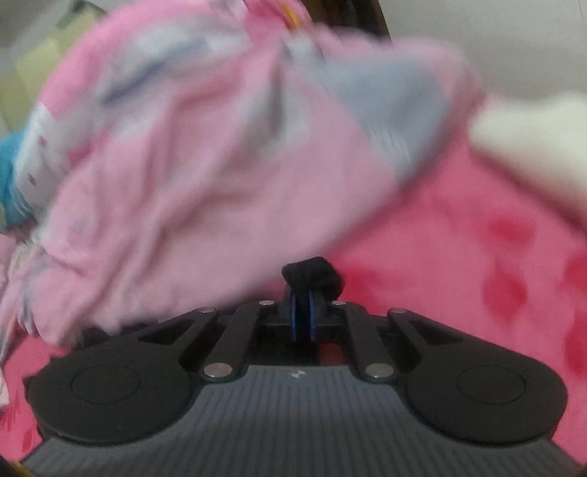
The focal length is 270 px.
<question>Kindly provide the distance between the surface at (527, 268) and the surface at (240, 270). (in mm)</question>
<answer>Approximately 245 mm</answer>
<question>Kindly provide the distance between the surface at (447, 234) and the surface at (120, 110). (in mm)</question>
<answer>Approximately 555 mm</answer>
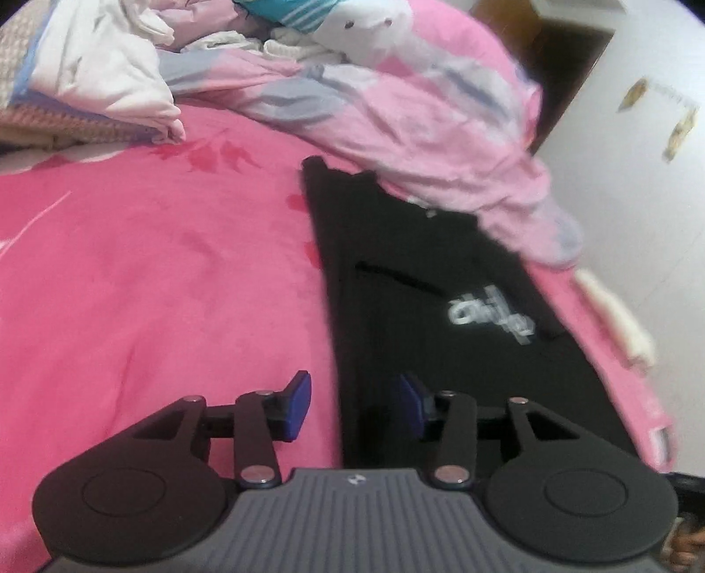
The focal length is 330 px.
<question>Kindly provide the distance between the surface at (570, 271) and the surface at (565, 378). (in mm)</question>
<answer>Approximately 596 mm</answer>
<question>Kindly provide the distance between the surface at (253, 454) and the surface at (384, 331). (in mm)</question>
<answer>Approximately 175 mm</answer>
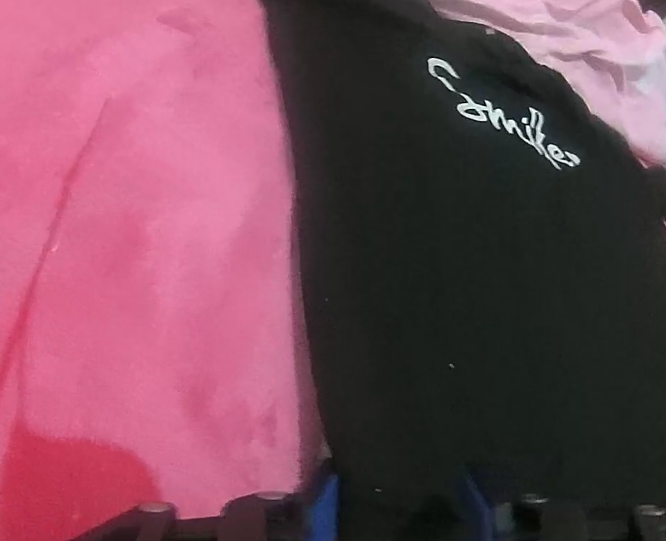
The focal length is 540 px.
<question>Kindly provide the distance between the surface at (181, 378) and the surface at (452, 145). (in mm)</question>
<answer>Approximately 256 mm</answer>
<question>Kindly provide the distance between the surface at (434, 307) and the surface at (418, 288). (in mm)</question>
<answer>Approximately 11 mm</answer>
